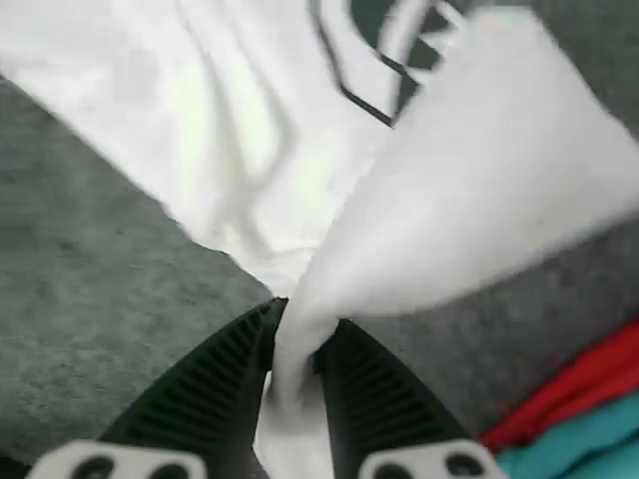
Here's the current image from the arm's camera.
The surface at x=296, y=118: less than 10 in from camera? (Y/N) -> Y
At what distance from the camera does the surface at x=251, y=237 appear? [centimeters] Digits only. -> 20.9
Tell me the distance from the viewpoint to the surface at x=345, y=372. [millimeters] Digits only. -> 103
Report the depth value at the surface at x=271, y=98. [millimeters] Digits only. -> 191
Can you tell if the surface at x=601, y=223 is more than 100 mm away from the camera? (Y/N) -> Y
